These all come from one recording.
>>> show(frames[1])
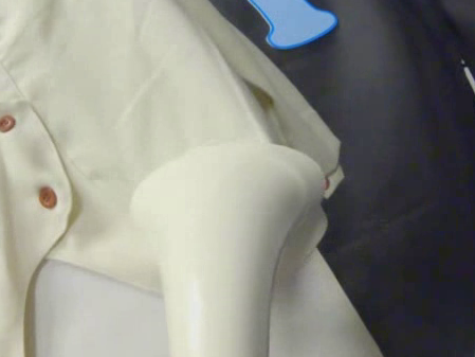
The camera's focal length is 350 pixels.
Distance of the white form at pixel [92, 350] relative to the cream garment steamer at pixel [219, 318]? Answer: 13.5 cm.
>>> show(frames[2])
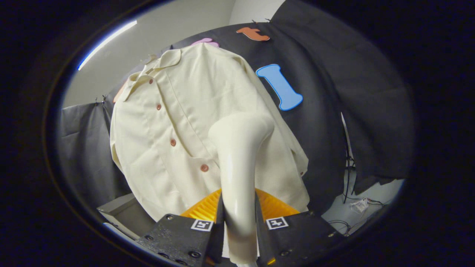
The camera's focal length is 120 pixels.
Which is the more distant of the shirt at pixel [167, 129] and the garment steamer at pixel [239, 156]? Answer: The shirt.
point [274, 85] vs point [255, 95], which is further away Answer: Point [274, 85].
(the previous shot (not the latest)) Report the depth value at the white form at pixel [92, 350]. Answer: 18.4 cm.
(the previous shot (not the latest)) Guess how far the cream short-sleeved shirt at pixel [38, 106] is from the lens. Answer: 21.7 cm.
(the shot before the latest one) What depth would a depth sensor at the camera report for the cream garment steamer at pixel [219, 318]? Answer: 11.0 cm.
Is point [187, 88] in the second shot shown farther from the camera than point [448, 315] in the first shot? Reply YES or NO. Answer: NO.
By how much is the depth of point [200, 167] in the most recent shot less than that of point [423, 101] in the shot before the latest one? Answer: 38.9 cm.
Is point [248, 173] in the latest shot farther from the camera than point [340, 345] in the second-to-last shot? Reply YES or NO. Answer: NO.
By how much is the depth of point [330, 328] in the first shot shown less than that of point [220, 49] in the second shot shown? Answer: 5.5 cm.
